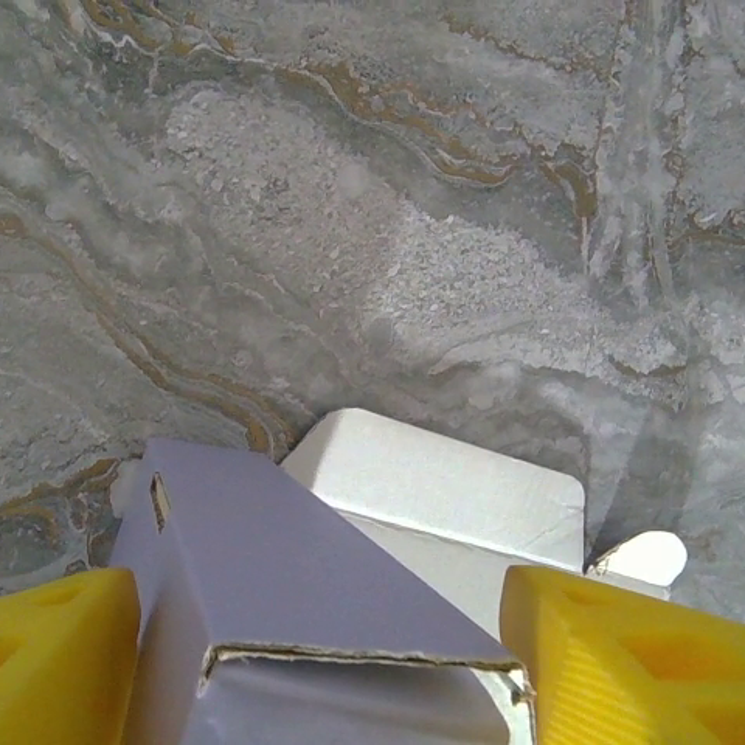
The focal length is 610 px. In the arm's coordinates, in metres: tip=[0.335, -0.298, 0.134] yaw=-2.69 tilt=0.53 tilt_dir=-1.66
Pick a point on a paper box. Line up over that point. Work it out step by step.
Paper box: pixel (286, 635)
Where the gripper would land: (317, 602)
Gap right in the image: about -0.010 m
Gap up in the image: about 0.005 m (measured parallel to the ground, though from here the point appears below the landing spot)
Image right, in the arm's axes = (cos(yaw), sin(yaw)) = (cos(-2.69), sin(-2.69)) = (-0.900, -0.436)
Image up, in the arm's axes = (-sin(yaw), cos(yaw)) = (0.436, -0.900)
Move = gap right * image right + gap up * image up = -0.010 * (-0.900, -0.436) + 0.005 * (0.436, -0.900) = (0.011, 0.000) m
Goal = tip + move = (0.335, -0.298) + (0.011, 0.000) = (0.346, -0.298) m
Distance to move = sqrt(0.011^2 + 0.000^2) = 0.011 m
Already lined up (within 0.02 m)? 0.011 < 0.02, so yes
